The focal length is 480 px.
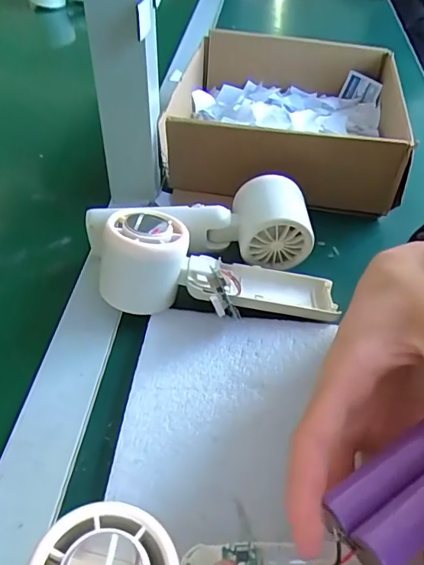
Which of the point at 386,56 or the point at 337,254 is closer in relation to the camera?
the point at 337,254

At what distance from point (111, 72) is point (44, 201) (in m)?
1.101

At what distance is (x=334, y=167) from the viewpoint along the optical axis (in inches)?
15.54

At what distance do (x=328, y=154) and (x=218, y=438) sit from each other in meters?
0.239

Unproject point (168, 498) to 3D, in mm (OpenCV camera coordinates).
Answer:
(-23, 112, 251)

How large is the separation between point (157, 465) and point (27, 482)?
7.1 cm

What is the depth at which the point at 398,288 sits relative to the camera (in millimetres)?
228

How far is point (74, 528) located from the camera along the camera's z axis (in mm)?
185

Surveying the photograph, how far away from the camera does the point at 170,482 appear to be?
256 mm

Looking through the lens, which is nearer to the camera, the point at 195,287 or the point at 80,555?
the point at 80,555

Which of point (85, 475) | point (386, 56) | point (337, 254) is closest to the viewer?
point (85, 475)

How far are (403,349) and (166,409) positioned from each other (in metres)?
0.140

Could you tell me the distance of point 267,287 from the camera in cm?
35.4

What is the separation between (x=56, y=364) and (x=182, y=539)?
0.455 ft

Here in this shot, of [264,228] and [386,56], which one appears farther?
[386,56]

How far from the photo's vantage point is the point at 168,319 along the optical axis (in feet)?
1.082

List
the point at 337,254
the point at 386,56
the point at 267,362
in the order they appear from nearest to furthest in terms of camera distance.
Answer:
the point at 267,362, the point at 337,254, the point at 386,56

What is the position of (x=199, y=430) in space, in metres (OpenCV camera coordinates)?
(-0.007, 0.084, 0.275)

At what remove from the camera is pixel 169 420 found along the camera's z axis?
0.278m

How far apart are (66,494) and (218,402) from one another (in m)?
0.096

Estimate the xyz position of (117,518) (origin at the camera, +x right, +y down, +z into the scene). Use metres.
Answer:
(-0.037, 0.093, 0.191)

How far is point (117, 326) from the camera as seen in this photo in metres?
0.322

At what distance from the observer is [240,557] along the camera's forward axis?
0.688 feet
